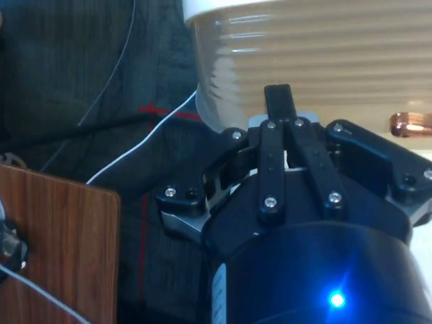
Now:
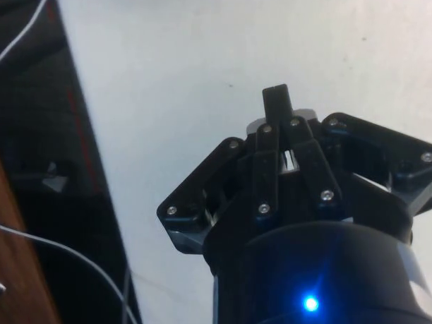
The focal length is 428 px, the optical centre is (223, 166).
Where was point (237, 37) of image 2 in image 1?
hidden
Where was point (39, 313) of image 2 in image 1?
out of view
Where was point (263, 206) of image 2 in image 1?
moved
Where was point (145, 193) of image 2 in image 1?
out of view
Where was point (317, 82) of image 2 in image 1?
out of view
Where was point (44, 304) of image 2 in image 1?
out of view
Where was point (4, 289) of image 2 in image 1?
out of view
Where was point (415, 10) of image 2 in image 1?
out of view
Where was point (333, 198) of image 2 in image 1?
moved
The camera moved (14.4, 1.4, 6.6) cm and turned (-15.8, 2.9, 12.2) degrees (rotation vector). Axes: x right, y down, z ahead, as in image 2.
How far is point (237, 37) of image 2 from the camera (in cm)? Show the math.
In image 1: hidden, so can't triangulate
Depth by eye ≈ 42.5 cm
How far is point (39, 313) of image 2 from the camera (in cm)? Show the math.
In image 1: out of view, so can't triangulate
Depth by eye ≈ 80.7 cm
